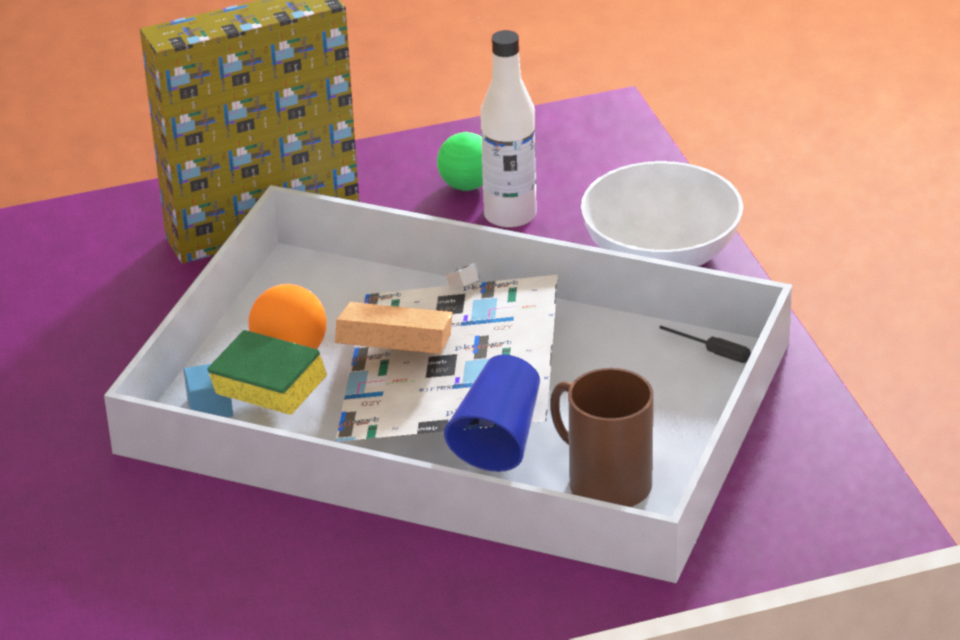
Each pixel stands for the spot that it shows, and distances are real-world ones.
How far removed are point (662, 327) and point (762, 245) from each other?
1.449 m

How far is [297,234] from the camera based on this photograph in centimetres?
293.4

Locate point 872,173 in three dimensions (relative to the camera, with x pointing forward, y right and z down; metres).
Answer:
(4.362, 0.655, -0.244)

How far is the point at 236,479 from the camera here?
8.591 ft

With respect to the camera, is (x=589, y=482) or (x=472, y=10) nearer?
(x=589, y=482)

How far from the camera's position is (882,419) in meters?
3.839

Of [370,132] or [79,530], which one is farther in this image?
[370,132]

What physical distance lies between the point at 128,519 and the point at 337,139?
1.834 feet

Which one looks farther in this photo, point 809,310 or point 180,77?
point 809,310

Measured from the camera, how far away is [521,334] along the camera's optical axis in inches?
106.43

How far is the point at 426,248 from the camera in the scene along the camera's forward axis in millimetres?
2877

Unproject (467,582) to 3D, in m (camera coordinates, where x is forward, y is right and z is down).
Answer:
(2.491, -0.012, 0.250)

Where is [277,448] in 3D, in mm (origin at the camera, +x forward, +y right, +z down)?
(2572, -199, 126)

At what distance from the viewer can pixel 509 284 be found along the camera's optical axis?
280.1cm

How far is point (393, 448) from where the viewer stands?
8.697 feet

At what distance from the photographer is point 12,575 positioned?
8.262ft

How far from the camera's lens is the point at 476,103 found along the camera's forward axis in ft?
15.018

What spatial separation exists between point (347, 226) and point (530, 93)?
1740mm

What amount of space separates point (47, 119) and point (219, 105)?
1811mm

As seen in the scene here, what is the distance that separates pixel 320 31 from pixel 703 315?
516mm

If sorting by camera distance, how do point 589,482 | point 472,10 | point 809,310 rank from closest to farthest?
1. point 589,482
2. point 809,310
3. point 472,10

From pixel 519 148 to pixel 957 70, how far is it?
1.903m

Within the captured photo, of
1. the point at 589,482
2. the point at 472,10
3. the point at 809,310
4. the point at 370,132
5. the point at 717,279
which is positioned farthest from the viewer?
the point at 472,10
